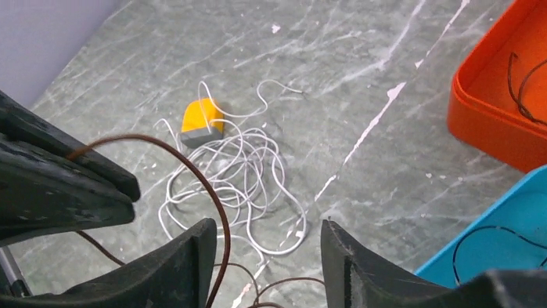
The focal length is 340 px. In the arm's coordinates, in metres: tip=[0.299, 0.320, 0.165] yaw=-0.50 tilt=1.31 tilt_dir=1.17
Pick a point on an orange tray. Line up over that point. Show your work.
Orange tray: at (543, 27)
Where the gripper would land: (338, 281)
Gap right in the picture: about 0.197 m
Gap up in the picture: about 0.203 m
Picture right, in the arm's axes = (cos(yaw), sin(yaw)) = (cos(-0.50), sin(-0.50)) = (0.878, -0.479)
Picture up, in the arm's axes = (-sin(yaw), cos(yaw)) = (0.479, 0.878)
Move = gap right * picture right + gap up * picture up = 0.197 * (0.878, -0.479) + 0.203 * (0.479, 0.878) = (0.270, 0.084) m
Target = tip + move = (0.299, 0.320) + (0.270, 0.084) = (0.569, 0.404) m
Length of the move = sqrt(0.270^2 + 0.084^2) = 0.283 m
Already lined up (within 0.02 m)? 0.283 >= 0.02, so no
